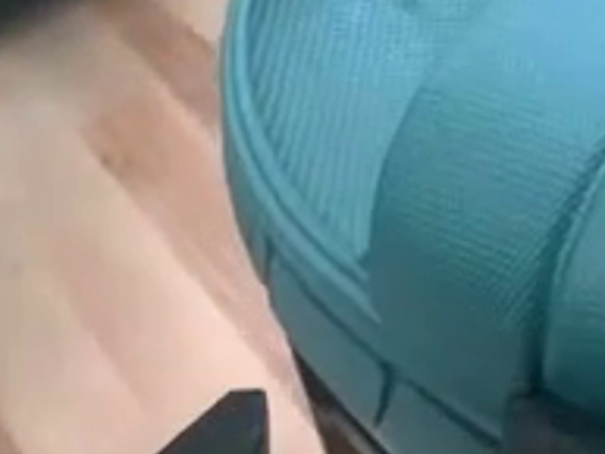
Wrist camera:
**what depth is the point at <189, 374> at
[A] 36 centimeters [B] 135 centimeters [C] 260 centimeters [D] 70 centimeters**
A

**Say the depth of the point at <133, 349>.
[A] 37 centimeters [B] 67 centimeters**
A

**Depth to the point at <183, 180>, please.
[A] 20 centimeters [B] 88 centimeters [C] 42 centimeters [D] 187 centimeters**
C

**does the point at <575, 264> sit further than 8 centimeters away from the lens
[A] No [B] Yes**
B

**How far away from the viewer does the point at <142, 211> sit?
[A] 78 centimeters [B] 41 centimeters [C] 21 centimeters [D] 11 centimeters**
B

